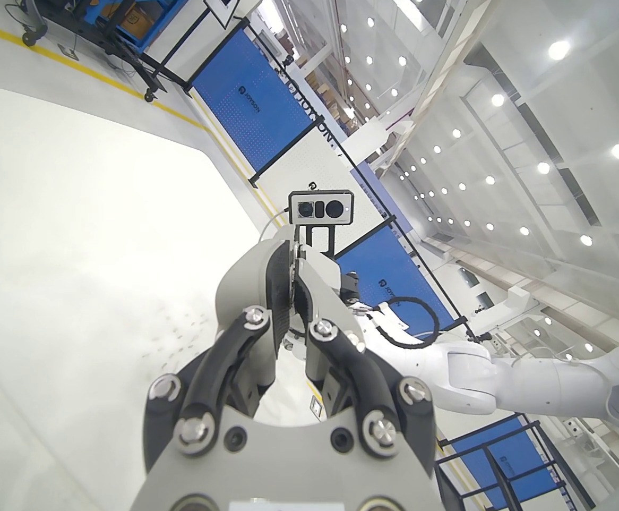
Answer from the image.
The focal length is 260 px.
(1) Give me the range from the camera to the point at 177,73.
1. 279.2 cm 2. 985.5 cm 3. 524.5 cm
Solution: 1.
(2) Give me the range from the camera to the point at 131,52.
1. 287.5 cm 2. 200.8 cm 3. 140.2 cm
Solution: 2.
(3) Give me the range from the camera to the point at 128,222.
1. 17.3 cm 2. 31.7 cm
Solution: 2.
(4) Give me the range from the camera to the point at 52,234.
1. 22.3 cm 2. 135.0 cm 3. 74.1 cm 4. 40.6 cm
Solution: 1.
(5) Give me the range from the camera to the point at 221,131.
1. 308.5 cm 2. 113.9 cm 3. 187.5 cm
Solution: 1.
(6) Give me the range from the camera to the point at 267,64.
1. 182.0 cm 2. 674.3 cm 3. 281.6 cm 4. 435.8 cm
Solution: 3.
